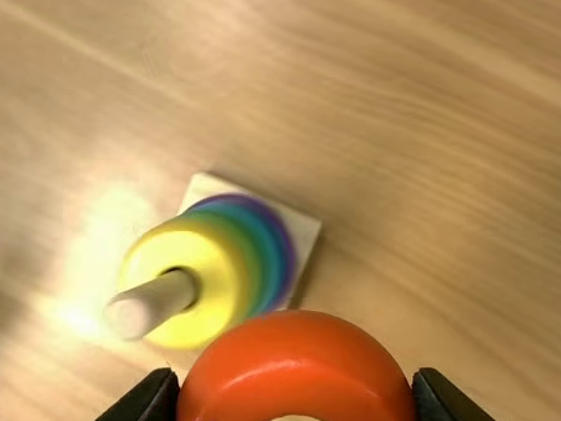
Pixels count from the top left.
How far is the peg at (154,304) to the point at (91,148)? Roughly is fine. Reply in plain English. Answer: Somewhere around 22 cm.
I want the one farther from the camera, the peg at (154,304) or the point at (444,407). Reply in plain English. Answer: The peg at (154,304) is deeper.
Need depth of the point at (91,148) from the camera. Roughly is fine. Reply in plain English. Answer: About 32 cm from the camera.
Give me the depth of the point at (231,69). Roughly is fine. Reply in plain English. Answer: That's 32 cm.
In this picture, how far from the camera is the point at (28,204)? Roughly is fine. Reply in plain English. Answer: It's roughly 33 cm from the lens.
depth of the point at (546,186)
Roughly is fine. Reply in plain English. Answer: Around 30 cm.
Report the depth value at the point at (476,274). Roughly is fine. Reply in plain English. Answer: Approximately 31 cm.
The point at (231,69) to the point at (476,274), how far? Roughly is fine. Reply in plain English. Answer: Estimated: 21 cm.
